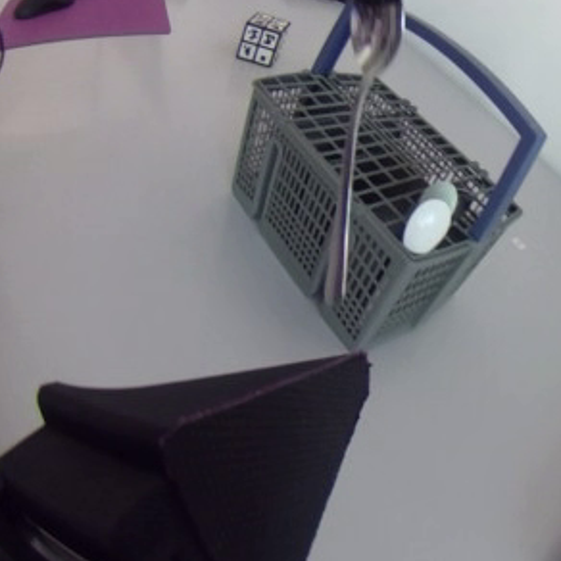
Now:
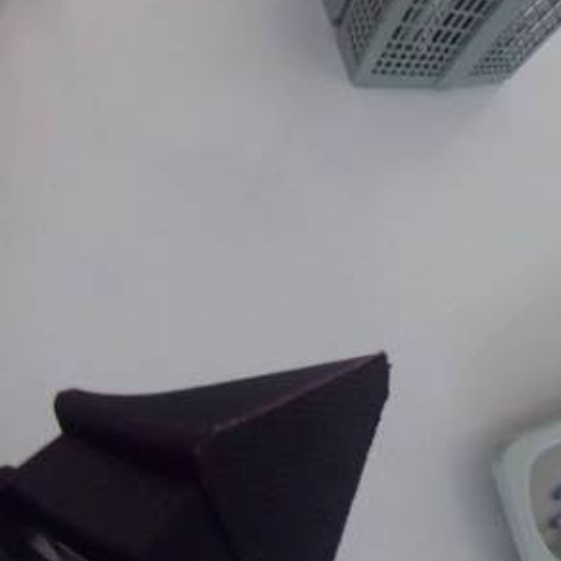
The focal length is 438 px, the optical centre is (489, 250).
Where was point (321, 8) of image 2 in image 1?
[288, 278]
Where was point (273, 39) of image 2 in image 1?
[268, 328]
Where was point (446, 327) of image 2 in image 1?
[497, 514]
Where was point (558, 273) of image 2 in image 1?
[551, 438]
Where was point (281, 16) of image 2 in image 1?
[262, 300]
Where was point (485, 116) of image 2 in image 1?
[454, 334]
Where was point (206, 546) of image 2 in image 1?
on the gripper
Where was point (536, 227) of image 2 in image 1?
[524, 410]
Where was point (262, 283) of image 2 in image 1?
[368, 540]
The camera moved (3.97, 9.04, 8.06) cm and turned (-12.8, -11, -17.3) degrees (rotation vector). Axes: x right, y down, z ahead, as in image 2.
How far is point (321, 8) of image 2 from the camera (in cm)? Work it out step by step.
Same point in image 1: (288, 278)
Lens distortion: too large to triangulate
Estimated depth ≈ 27.9 cm
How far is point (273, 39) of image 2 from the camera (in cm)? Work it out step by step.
Same point in image 1: (268, 328)
Lens distortion: too large to triangulate
Estimated depth ≈ 24.8 cm
